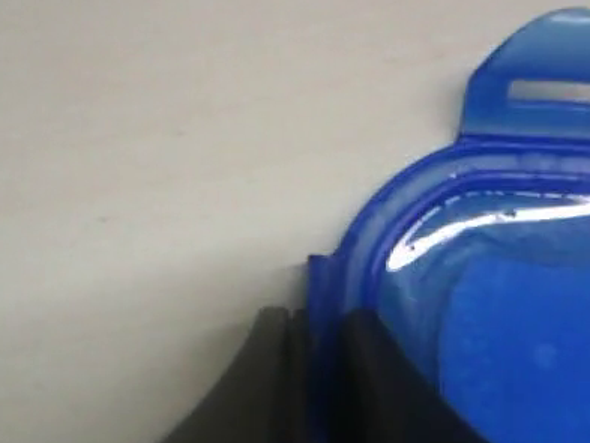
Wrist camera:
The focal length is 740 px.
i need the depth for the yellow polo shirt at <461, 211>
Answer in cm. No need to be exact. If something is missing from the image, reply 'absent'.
absent

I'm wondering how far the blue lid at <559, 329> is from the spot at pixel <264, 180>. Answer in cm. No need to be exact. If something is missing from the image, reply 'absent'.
6

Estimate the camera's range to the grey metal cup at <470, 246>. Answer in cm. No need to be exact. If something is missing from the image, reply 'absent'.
absent

